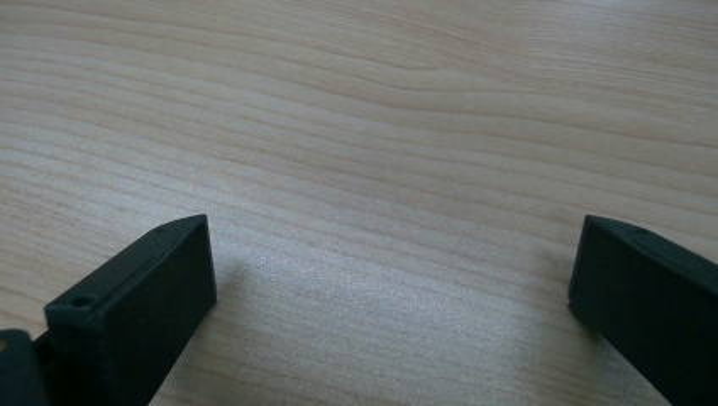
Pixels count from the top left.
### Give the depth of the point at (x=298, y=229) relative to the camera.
10.6 centimeters

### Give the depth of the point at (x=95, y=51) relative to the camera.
13.7 centimeters

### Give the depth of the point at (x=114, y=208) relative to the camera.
10.9 centimeters

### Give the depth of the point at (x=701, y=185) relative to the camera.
11.2 centimeters

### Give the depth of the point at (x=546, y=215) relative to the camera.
10.8 centimeters

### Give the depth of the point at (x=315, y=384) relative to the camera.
8.8 centimeters

